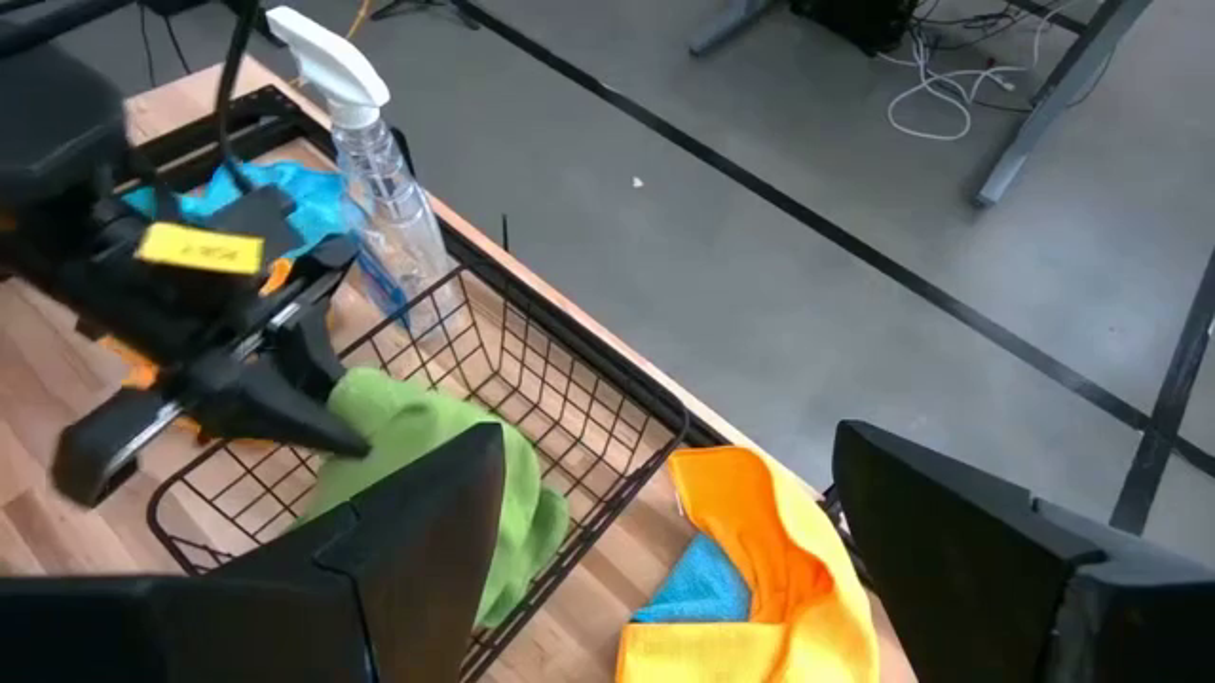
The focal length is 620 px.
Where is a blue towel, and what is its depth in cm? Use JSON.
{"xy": [703, 594], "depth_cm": 46.3}
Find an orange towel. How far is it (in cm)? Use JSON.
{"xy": [807, 638], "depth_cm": 43.1}
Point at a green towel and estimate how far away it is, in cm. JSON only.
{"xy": [407, 418], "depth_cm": 32.4}
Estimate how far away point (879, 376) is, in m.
1.714
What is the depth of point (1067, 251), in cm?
209.0
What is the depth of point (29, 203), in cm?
22.6
